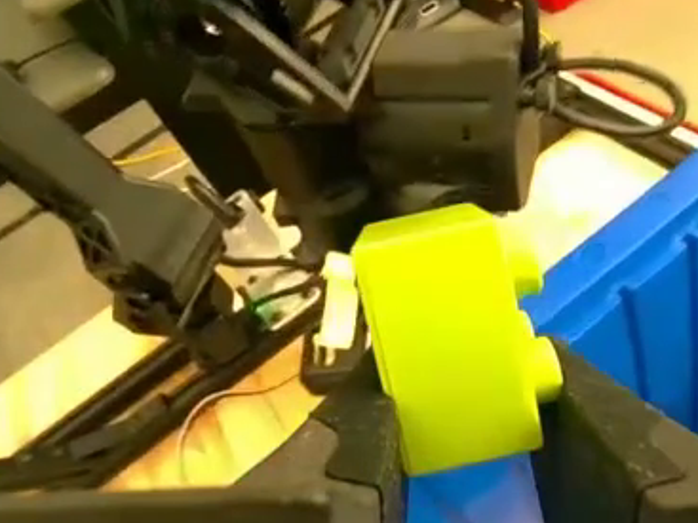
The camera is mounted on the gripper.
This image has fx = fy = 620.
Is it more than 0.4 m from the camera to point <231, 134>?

yes

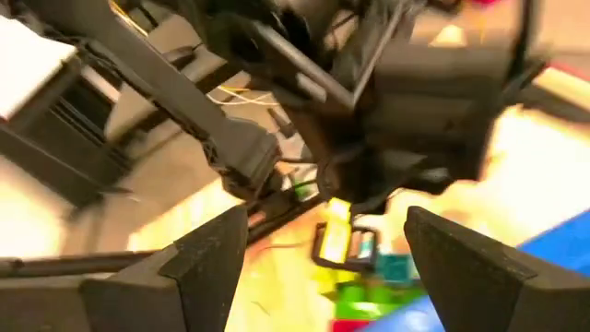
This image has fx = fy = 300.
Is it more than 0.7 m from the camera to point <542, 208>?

no

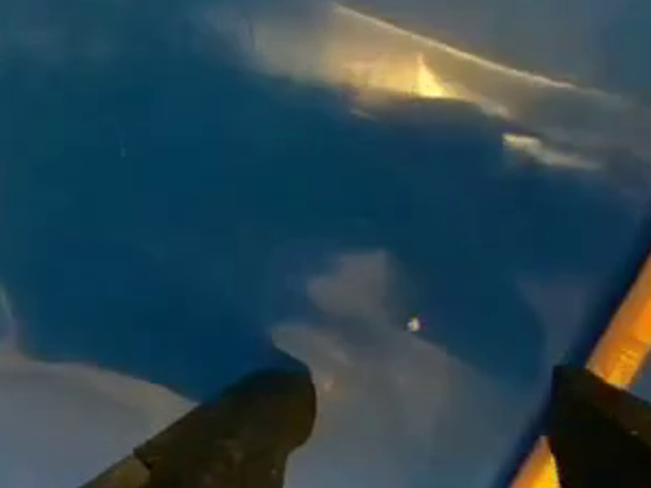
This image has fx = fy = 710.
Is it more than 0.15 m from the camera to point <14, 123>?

no

